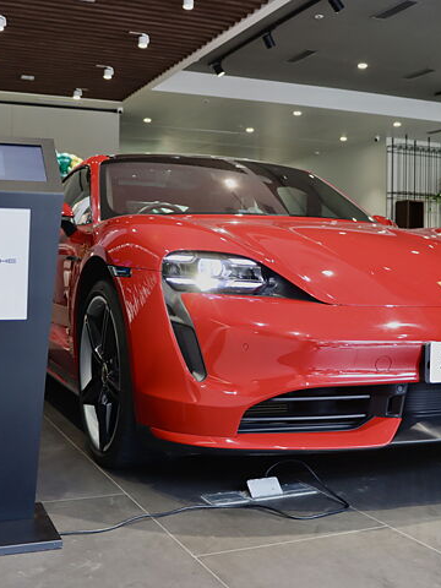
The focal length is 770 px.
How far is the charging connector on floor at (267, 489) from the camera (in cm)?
234.8
